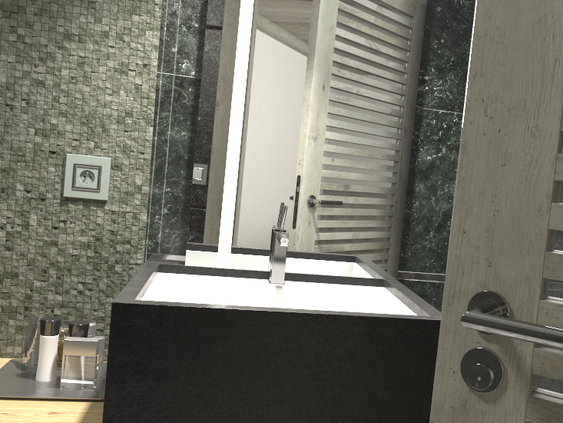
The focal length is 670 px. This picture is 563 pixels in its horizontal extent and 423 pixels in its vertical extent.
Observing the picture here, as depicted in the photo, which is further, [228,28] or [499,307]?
[228,28]

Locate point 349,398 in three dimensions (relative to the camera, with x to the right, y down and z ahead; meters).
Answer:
(0.16, 0.46, 1.63)

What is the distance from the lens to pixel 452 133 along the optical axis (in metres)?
2.22

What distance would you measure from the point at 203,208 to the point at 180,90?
0.37m

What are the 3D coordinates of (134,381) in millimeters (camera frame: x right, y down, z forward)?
(-324, 383, 1588)

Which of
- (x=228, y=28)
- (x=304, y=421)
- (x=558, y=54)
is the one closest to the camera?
(x=558, y=54)

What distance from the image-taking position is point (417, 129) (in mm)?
2212

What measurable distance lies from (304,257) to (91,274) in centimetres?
65

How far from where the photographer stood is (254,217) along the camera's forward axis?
2150 millimetres

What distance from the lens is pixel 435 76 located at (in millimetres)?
2203

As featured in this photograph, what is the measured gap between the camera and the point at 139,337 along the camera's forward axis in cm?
158

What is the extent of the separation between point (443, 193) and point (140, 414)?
1.19 metres

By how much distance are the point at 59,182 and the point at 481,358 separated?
158 centimetres

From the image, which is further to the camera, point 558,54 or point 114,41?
point 114,41

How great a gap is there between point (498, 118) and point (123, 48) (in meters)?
1.50

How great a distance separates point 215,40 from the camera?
82.8 inches

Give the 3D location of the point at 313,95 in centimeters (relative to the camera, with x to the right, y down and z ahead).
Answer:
(10, -36, 213)

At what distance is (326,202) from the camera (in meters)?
2.16

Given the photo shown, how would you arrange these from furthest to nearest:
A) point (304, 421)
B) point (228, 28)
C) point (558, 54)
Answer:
point (228, 28), point (304, 421), point (558, 54)

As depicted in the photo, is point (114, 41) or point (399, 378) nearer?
point (399, 378)

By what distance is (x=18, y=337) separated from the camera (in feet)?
7.14

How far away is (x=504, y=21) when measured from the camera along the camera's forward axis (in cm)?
89

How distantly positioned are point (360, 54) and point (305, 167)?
402mm
